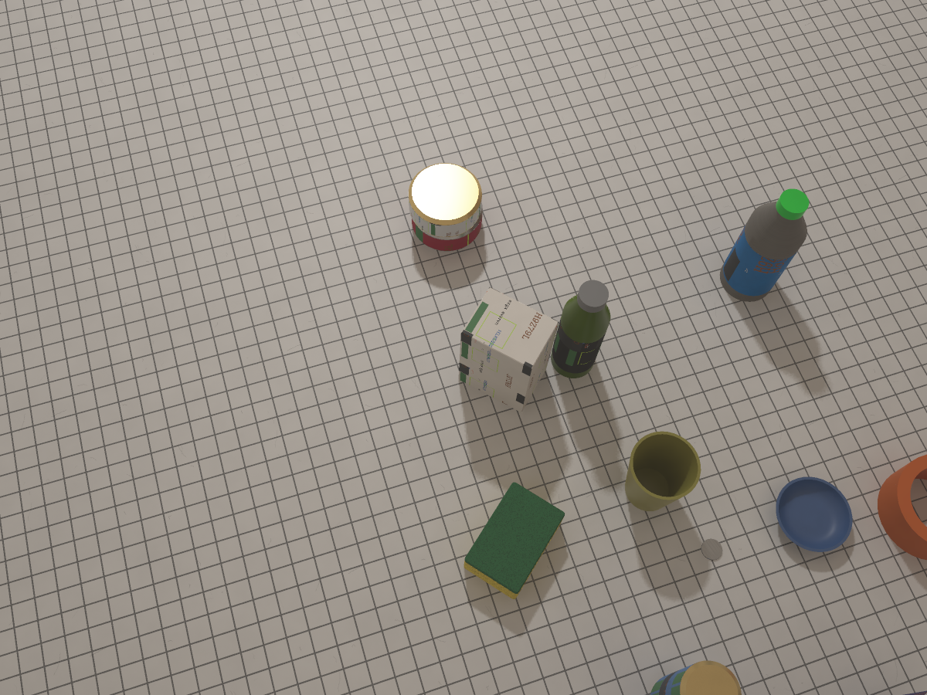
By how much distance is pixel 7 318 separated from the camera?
1.078 meters

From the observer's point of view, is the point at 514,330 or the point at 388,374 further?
the point at 388,374

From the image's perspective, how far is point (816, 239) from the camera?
1.151 metres

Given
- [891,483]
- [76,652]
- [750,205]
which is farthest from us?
[750,205]

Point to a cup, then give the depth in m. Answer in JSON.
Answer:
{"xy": [661, 470], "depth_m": 1.014}

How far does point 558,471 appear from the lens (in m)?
1.021

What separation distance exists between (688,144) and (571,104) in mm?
160

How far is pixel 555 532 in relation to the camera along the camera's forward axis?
0.993m

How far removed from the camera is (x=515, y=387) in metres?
0.994

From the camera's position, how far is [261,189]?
3.803ft

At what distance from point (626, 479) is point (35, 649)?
2.027 ft

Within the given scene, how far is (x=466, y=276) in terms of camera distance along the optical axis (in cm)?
111.7

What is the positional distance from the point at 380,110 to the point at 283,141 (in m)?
0.131

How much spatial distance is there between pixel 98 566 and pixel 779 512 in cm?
71.0

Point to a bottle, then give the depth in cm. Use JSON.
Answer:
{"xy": [765, 247], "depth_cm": 100.8}

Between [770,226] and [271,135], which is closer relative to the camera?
[770,226]

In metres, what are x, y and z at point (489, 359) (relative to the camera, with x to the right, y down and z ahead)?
(0.027, 0.012, 0.968)

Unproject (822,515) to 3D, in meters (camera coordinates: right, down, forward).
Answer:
(0.383, 0.179, 1.004)

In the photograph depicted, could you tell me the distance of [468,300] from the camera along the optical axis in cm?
110.4
